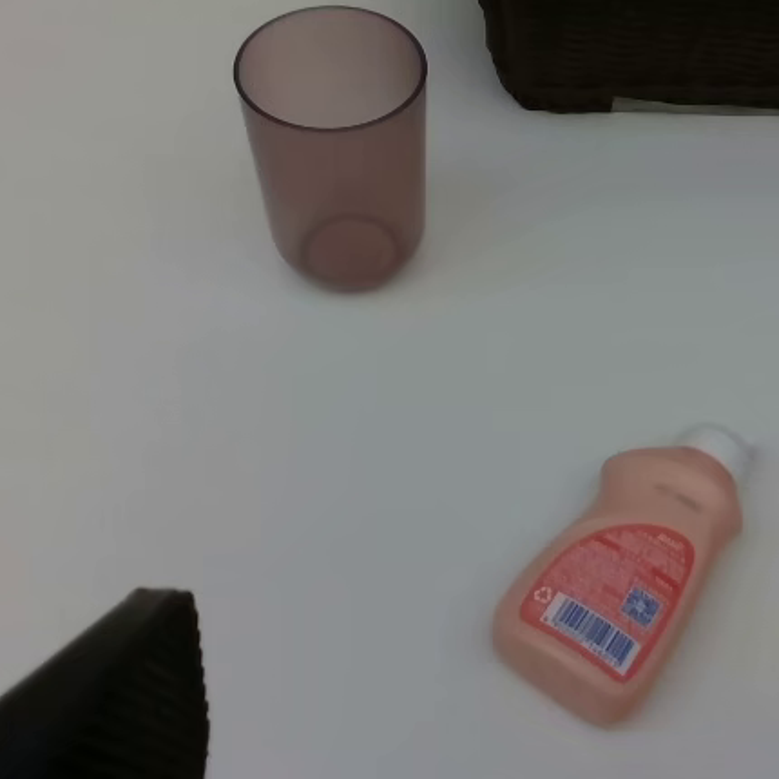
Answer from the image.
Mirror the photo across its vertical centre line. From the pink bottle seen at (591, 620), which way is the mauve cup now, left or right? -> right
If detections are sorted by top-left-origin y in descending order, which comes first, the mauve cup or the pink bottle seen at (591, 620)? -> the pink bottle
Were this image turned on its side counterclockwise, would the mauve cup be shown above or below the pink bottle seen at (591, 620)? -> below
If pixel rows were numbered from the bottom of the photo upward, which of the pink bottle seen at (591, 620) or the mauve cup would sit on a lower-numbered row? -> the pink bottle
